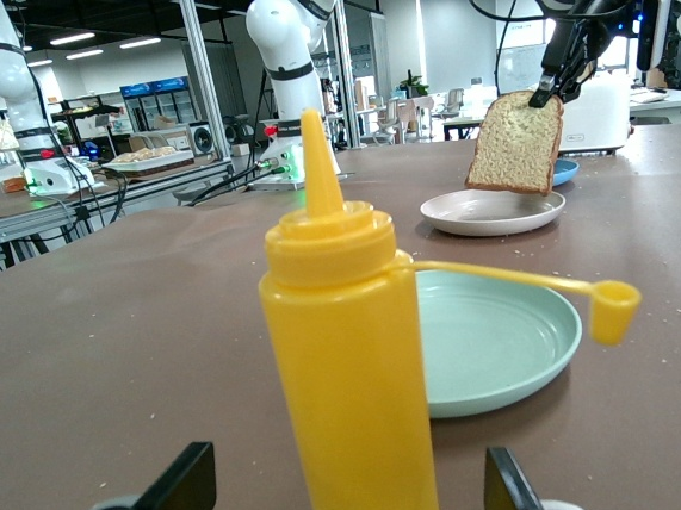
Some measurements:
If this photo were turned upside down, would the yellow bottle @ (352, 392) show up to the right or left of the tether @ (613, 310)?
Options: left | right
=> right
If a detector's box for the tether @ (613, 310) landed squarely on the yellow bottle @ (352, 392), is the box displaced to the left or right of where it belongs?
Options: right | left
=> left
Reading the picture upward from its lower edge, which comes last, the tether @ (613, 310) or the yellow bottle @ (352, 392)?
Options: the yellow bottle | the tether
=> the tether
